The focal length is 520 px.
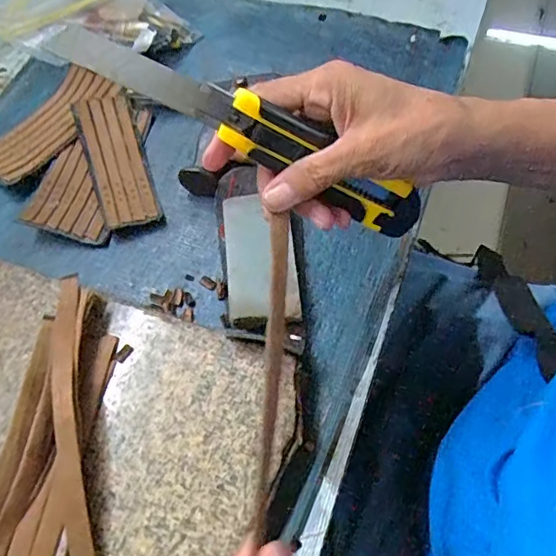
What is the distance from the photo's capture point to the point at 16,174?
17.02 inches

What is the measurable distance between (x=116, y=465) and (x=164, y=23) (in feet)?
1.272

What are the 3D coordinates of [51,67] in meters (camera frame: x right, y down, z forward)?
(-0.212, -0.197, 0.482)

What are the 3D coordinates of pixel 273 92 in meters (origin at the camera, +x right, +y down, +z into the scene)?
(-0.002, -0.099, 0.275)

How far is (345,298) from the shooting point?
379 mm

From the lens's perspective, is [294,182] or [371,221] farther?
[371,221]

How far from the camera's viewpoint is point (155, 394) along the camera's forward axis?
332mm

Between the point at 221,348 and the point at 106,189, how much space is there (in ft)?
0.591

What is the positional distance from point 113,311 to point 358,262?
0.181 metres

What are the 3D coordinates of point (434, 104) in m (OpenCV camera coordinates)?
(0.079, -0.088, 0.262)

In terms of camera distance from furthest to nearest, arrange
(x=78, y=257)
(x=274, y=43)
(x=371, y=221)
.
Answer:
(x=274, y=43) → (x=78, y=257) → (x=371, y=221)

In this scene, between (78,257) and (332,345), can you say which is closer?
(332,345)

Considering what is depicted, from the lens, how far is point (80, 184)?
17.03 inches

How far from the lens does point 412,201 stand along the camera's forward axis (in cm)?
31.9

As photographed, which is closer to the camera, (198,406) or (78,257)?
(198,406)

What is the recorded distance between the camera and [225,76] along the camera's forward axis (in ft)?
1.564

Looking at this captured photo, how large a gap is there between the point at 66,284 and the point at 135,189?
0.104 meters

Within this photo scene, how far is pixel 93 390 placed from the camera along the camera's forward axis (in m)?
0.334

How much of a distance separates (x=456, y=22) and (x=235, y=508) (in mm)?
454

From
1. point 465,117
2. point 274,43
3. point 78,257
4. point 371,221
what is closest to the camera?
point 465,117

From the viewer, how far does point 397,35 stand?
1.539 ft

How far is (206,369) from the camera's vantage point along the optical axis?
337 mm

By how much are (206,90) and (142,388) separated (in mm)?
190
